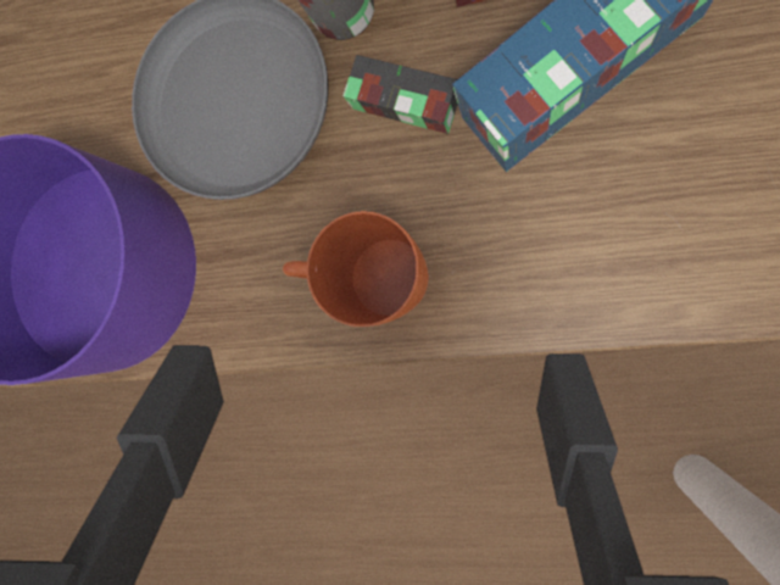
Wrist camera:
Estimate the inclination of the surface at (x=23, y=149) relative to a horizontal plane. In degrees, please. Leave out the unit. 90
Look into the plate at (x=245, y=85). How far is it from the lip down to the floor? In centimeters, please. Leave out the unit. 1.8
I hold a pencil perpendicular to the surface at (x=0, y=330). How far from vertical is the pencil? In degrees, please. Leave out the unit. 89
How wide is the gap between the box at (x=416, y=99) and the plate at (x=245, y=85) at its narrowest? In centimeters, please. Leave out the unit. 1.6
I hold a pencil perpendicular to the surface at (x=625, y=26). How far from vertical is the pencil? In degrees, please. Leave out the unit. 0
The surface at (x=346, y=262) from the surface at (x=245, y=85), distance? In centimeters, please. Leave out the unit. 18.1
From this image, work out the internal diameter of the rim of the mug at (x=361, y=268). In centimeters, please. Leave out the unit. 7.3
